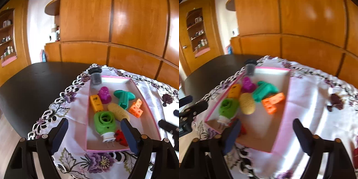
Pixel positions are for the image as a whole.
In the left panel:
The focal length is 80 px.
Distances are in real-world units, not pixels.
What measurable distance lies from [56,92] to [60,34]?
1.654ft

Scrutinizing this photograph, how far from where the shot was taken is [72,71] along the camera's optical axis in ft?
1.571

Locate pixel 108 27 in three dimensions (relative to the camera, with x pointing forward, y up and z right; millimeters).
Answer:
(420, 399, 114)

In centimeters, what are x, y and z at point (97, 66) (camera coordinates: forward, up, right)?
(52.4, 14.5, 5.2)

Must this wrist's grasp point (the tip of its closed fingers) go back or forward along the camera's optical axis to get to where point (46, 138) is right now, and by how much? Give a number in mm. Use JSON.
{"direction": "back", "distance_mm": 63}

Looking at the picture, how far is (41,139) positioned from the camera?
0.203 feet

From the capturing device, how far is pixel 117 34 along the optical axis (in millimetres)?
431

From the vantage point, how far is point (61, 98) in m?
0.300

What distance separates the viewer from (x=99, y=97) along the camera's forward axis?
0.251 metres

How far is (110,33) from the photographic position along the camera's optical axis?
44.4 cm

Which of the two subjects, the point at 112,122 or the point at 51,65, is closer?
the point at 112,122

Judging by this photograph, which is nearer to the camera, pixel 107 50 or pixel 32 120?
pixel 32 120

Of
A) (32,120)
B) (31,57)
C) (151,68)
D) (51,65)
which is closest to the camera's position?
(32,120)

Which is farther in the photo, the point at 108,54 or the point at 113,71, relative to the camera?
the point at 108,54

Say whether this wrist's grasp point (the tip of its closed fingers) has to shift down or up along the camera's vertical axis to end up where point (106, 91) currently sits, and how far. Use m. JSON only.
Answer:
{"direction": "up", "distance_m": 0.037}

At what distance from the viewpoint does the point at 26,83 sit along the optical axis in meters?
0.407

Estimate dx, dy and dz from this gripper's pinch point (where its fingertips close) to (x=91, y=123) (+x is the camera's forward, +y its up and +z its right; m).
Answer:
(0.083, -0.043, -0.002)

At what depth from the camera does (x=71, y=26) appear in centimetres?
48.1

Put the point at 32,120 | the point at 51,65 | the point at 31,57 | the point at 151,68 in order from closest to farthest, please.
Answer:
the point at 32,120 < the point at 151,68 < the point at 51,65 < the point at 31,57

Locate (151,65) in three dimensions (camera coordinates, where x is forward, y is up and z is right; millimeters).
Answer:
(454, 175, 422)

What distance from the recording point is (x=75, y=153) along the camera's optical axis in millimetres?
146

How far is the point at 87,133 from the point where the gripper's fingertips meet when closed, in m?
0.086

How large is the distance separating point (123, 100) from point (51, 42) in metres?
0.778

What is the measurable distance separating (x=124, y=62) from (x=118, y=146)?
1.687 ft

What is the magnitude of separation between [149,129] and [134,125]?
0.054 metres

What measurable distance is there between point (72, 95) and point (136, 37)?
508 mm
